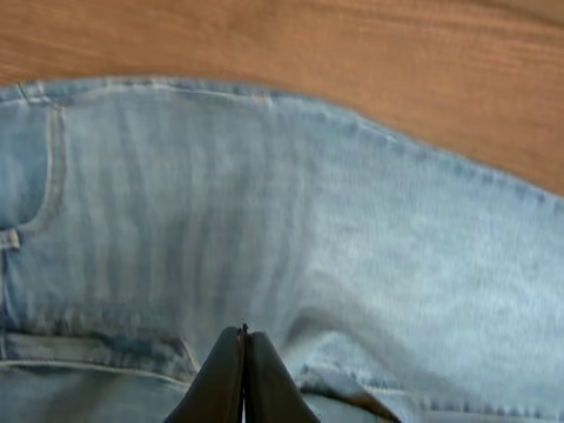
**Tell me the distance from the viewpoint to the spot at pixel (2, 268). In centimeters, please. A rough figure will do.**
Roughly 26cm.

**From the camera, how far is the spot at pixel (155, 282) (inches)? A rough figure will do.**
That's 11in.

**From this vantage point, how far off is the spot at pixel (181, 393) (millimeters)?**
I'd say 275mm.

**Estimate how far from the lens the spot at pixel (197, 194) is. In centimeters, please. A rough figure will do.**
It's 28cm away.

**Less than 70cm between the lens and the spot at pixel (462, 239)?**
yes

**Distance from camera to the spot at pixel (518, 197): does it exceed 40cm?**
no

